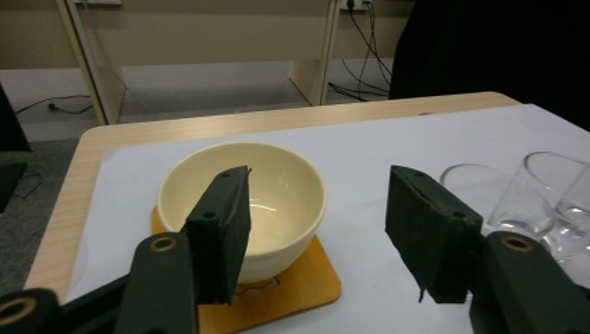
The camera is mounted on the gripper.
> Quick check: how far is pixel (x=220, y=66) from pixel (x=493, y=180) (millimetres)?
The actual distance between pixel (x=220, y=66) and pixel (x=493, y=180) is close to 2465mm.
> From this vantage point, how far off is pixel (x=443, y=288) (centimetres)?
In this image, the depth of pixel (x=443, y=288) is roughly 7.3cm.
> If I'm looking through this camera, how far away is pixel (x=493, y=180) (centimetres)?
From where the picture was taken, pixel (x=493, y=180) is about 24.0cm away.
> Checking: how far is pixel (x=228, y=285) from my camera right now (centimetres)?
Pixel (x=228, y=285) lies at roughly 7.7cm from the camera.
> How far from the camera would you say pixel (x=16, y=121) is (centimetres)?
Pixel (x=16, y=121) is at a depth of 106.9cm.
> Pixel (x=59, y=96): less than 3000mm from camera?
yes
